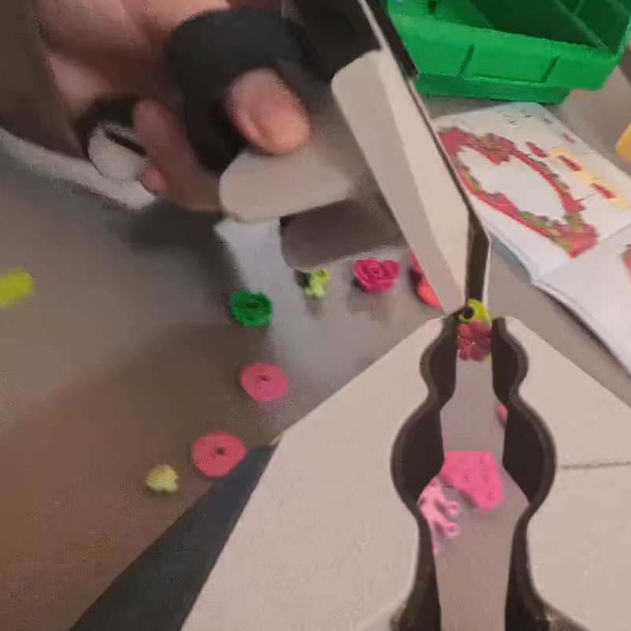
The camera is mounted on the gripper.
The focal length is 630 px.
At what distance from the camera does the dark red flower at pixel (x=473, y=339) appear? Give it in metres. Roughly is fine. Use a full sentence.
Measured from the camera, the dark red flower at pixel (x=473, y=339) is 0.15m away.
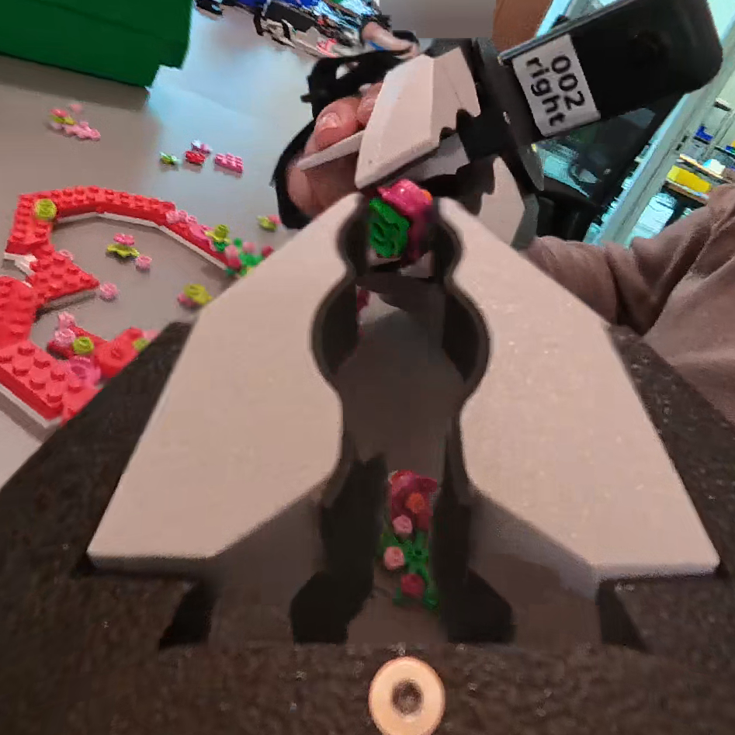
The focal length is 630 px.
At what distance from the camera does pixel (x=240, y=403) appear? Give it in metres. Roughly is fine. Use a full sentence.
Measured from the camera, pixel (x=240, y=403) is 0.08m away.
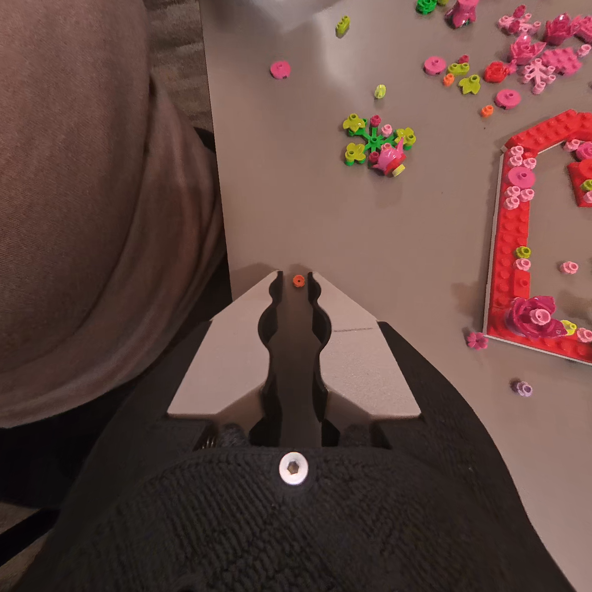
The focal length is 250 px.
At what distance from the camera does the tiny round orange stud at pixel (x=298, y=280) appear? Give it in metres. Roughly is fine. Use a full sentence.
Measured from the camera, the tiny round orange stud at pixel (x=298, y=280) is 0.15m away.
